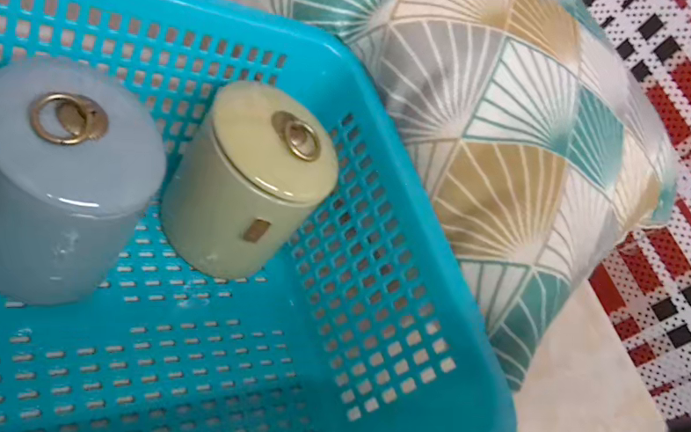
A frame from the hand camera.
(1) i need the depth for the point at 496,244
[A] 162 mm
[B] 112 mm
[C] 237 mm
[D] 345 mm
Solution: D
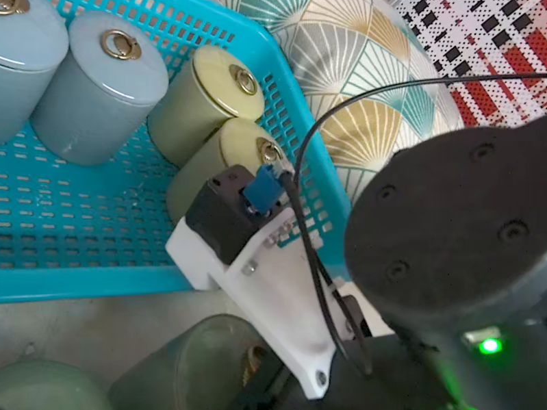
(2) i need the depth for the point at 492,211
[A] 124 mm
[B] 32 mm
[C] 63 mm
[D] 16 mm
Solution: A
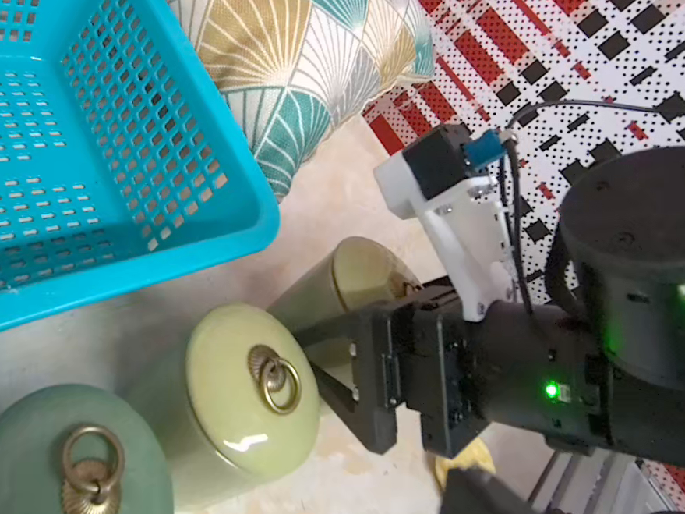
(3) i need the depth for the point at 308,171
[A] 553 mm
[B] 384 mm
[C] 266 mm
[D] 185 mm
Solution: A
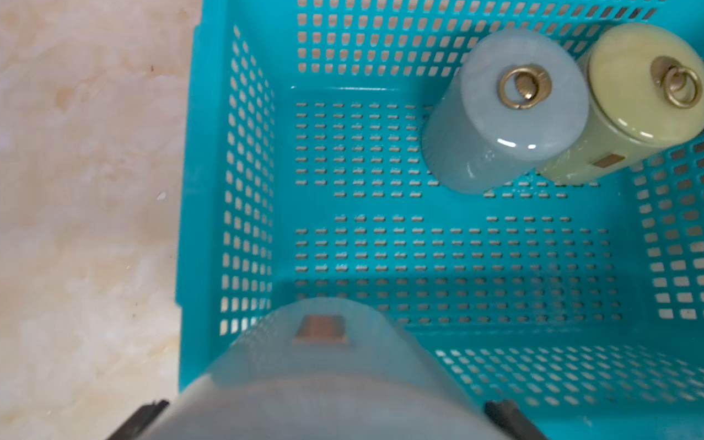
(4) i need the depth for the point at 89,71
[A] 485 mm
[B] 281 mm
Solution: B
